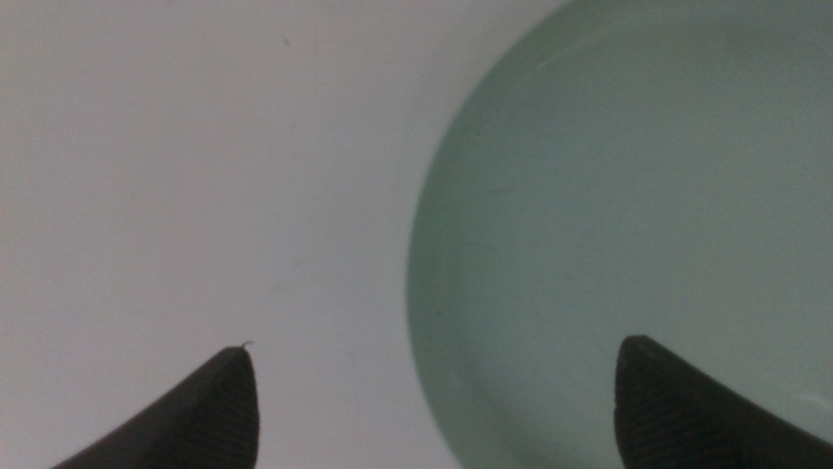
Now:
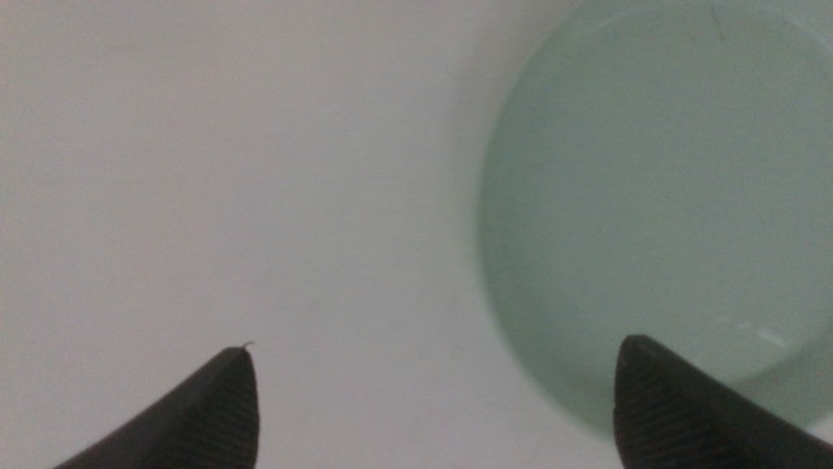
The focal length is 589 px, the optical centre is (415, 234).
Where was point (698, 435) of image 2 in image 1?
on the gripper
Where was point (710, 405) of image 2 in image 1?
on the gripper
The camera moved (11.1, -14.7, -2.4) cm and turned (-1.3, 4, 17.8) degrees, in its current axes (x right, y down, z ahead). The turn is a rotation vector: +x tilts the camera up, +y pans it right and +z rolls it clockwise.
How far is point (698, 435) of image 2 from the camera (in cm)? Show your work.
Match in image 1: it moves with the camera, so can't triangulate
Depth ≈ 8.7 cm
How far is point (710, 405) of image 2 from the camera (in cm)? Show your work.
Match in image 1: it moves with the camera, so can't triangulate
Depth ≈ 8.8 cm
